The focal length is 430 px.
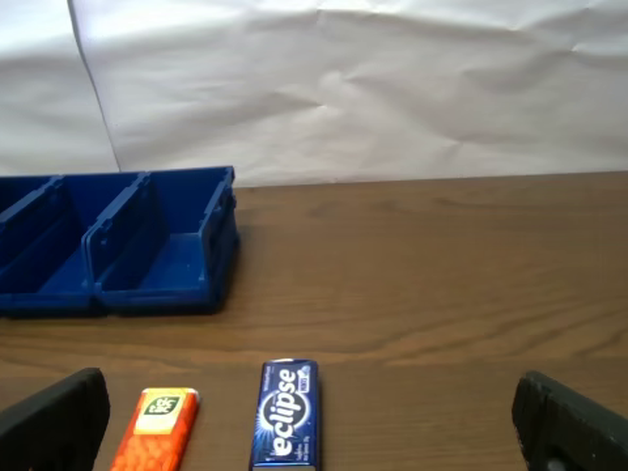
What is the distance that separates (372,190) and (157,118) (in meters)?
0.300

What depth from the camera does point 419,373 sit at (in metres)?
0.311

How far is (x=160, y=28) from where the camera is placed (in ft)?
1.645

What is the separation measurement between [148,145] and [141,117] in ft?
0.129

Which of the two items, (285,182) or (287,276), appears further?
(285,182)

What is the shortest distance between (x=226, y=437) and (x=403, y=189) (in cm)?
41.0

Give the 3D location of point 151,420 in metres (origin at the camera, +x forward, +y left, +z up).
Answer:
(0.266, 0.102, -0.116)

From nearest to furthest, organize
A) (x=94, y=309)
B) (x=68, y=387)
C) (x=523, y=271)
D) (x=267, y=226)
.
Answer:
(x=68, y=387) < (x=94, y=309) < (x=523, y=271) < (x=267, y=226)

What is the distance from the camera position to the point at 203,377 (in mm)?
319

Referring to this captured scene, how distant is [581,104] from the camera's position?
0.548 meters

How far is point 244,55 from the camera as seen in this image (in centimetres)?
51.6

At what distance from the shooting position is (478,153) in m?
0.581

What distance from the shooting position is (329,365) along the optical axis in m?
0.322

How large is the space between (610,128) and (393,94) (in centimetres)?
29.8

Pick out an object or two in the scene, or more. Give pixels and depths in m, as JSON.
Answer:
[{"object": "creased white sheet", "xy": [423, 79], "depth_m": 0.528}]

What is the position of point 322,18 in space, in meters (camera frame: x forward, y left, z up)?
(0.493, -0.010, 0.249)

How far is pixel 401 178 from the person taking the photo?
601mm

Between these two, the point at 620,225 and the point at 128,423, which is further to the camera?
the point at 620,225
